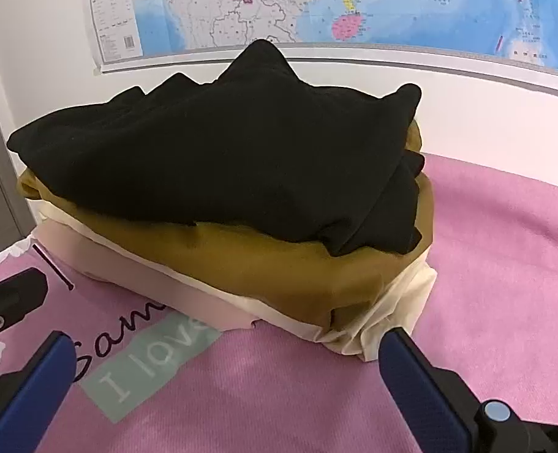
- Give me the range from the camera to the spot at (x=501, y=390). No need to be exact.
- ~19 centimeters.
- In this picture, how far from the camera is the spot at (x=212, y=285)? No need to be exact.
- ~21 centimeters.
- Distance of the spot at (x=294, y=438) from the lens? No need to be exact.
- ~18 centimeters.
- Determine whether the spot at (x=123, y=125) is located at a distance greater than 60 centimeters from the camera.
- No.
